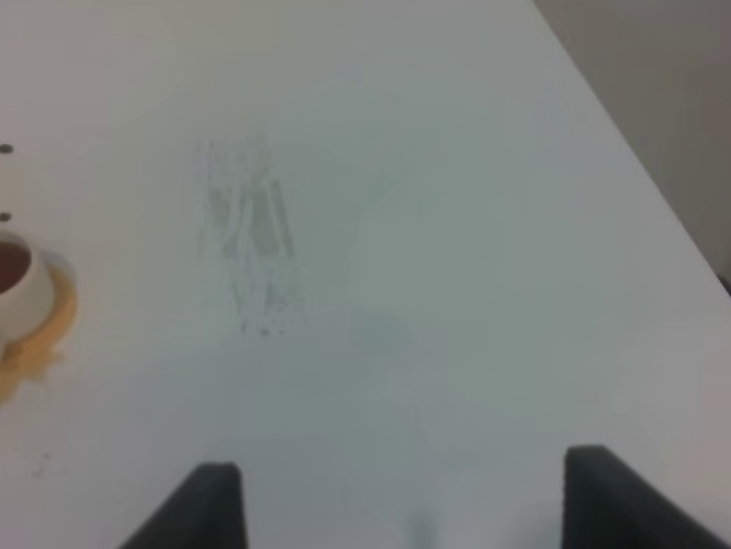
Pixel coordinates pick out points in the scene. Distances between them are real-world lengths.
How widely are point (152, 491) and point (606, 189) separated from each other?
0.323 metres

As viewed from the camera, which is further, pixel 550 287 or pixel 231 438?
pixel 550 287

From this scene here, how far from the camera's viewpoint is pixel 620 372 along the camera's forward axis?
412 mm

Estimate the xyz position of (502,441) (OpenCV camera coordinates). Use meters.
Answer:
(0.066, 0.080, 0.383)

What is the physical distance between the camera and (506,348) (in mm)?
420

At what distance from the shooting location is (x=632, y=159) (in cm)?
52.3

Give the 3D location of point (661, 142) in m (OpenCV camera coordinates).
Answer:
(0.328, -0.146, 0.894)

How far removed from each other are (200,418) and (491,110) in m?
0.300

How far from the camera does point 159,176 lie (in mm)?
500

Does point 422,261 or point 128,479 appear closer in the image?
point 128,479

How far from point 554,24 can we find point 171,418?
22.13 inches

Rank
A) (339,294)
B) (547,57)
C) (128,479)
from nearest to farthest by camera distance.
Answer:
(128,479) < (339,294) < (547,57)

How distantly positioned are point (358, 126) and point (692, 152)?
52.4cm

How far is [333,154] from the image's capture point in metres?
0.519

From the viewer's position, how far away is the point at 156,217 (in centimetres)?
47.6

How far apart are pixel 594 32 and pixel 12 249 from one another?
586mm

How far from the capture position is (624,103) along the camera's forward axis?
85.1 cm

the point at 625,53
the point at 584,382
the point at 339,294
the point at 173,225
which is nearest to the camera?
the point at 584,382

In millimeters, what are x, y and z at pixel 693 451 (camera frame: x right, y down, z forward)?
(156, 84, 383)

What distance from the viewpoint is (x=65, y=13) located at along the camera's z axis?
61.5 centimetres

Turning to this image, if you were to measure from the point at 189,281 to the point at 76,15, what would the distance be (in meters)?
0.291

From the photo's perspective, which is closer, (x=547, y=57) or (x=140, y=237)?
(x=140, y=237)

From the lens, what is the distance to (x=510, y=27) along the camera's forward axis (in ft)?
2.040
